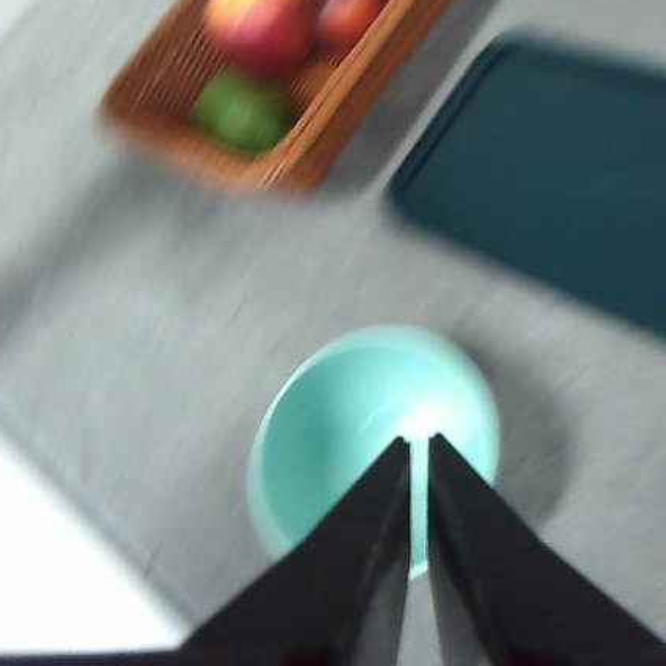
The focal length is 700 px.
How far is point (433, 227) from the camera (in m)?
0.435
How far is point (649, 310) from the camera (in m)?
0.367
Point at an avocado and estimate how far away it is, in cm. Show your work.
Pixel: (243, 110)
Edges: (222, 142), (263, 85)
Apparent span = sqrt((263 - 222)^2 + (142 - 85)^2) = 70 px
True span ≈ 5.0 cm
Depth = focal length * true span / apparent span = 700 * 5.0 / 70 = 50.0 cm
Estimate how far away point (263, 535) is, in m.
0.386
